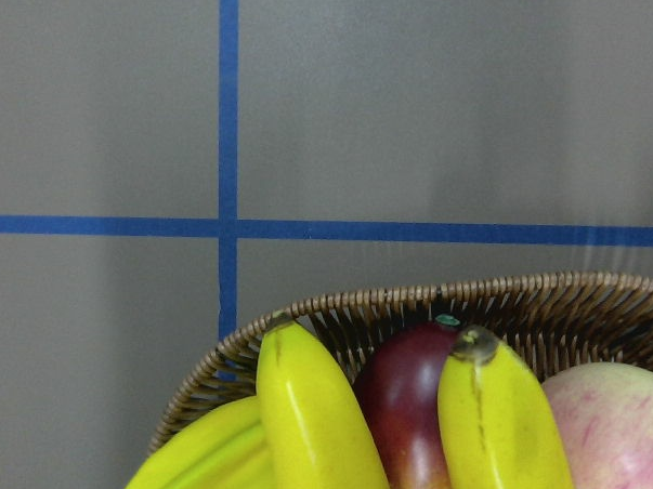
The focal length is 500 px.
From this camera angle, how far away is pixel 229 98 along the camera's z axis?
25.2cm

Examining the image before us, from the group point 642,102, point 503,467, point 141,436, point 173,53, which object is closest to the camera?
point 503,467

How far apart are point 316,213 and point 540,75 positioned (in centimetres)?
12.5

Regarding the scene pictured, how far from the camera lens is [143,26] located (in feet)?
0.832

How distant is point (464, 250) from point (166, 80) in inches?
6.82

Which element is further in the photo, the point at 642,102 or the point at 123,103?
the point at 123,103

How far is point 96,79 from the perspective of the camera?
10.22 inches

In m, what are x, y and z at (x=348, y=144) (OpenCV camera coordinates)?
(0.011, -0.050, 0.247)

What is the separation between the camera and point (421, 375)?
0.155 metres

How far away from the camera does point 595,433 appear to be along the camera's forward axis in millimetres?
151

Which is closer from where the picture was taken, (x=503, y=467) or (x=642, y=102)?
(x=503, y=467)

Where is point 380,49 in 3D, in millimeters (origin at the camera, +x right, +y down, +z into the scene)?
(26, -94, 240)

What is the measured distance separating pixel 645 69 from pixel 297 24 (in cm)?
16.4

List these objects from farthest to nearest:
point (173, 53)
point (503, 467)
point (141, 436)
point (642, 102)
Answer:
point (141, 436), point (173, 53), point (642, 102), point (503, 467)

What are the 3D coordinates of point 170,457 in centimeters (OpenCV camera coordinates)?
(-5.5, 7.5, 17.6)

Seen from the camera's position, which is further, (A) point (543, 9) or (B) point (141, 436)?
(B) point (141, 436)

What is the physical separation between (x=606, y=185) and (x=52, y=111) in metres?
0.282

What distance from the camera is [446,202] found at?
244 millimetres

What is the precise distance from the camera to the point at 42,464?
288mm

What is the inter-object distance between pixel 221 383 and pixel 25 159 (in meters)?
0.165

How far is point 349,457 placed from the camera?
13.0cm

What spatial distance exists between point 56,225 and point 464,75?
0.739ft

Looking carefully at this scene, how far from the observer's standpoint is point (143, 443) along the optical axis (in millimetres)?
278
